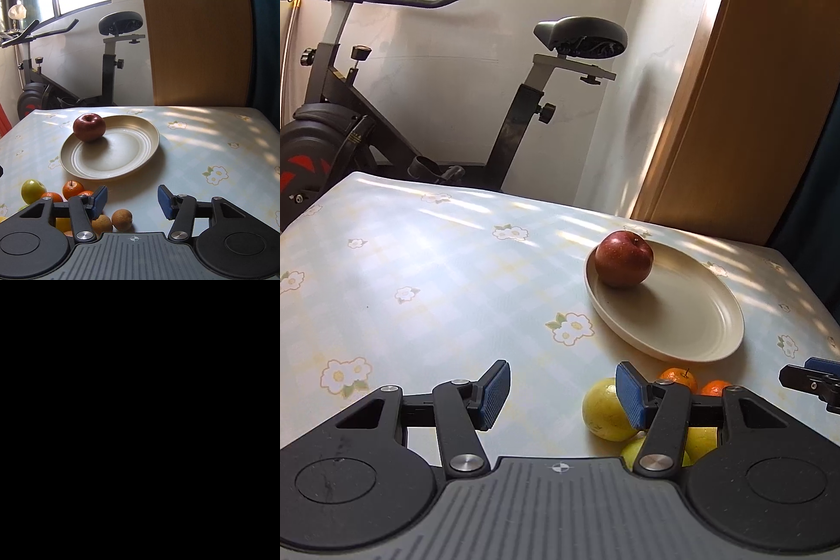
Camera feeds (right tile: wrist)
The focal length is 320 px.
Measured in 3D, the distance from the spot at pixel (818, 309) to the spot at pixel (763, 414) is 57.3 cm.
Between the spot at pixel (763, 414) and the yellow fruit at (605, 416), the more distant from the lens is the yellow fruit at (605, 416).
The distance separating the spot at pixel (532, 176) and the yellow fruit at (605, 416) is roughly 102.5 cm.
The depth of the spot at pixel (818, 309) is 45.8 cm.
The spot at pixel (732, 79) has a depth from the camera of 39.4 cm.
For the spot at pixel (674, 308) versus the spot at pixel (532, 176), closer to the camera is the spot at pixel (674, 308).
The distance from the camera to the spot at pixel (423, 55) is 78.6 cm.
